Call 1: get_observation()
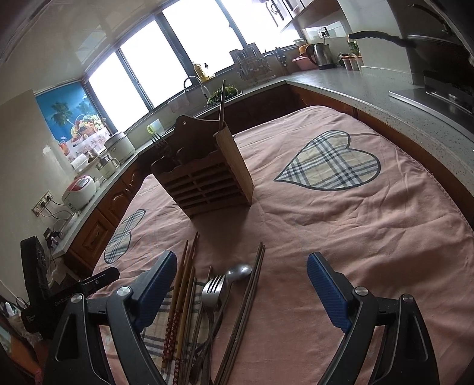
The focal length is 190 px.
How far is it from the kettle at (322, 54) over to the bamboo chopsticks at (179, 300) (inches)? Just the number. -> 62.7
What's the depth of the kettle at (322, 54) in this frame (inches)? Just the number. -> 39.2
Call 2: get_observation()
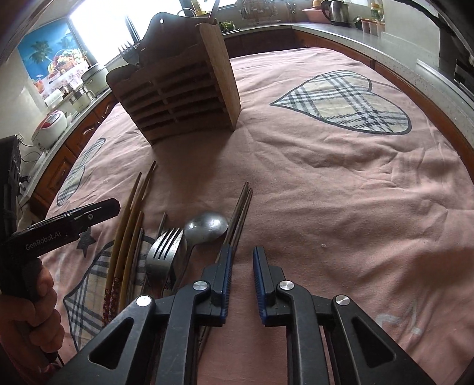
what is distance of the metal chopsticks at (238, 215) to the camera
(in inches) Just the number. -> 5.7
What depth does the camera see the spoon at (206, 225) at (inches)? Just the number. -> 5.6
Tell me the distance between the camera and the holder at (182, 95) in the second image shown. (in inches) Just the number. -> 7.4
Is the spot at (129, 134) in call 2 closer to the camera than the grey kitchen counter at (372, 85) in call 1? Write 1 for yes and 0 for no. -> 1
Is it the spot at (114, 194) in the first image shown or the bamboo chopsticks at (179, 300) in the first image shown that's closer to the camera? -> bamboo chopsticks at (179, 300) in the first image shown
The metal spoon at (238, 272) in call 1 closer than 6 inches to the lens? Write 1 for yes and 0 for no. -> 0
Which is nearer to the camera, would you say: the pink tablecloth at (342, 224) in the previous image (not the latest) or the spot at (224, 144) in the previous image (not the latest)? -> pink tablecloth at (342, 224) in the previous image (not the latest)
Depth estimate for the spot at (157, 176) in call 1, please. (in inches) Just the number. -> 12.7
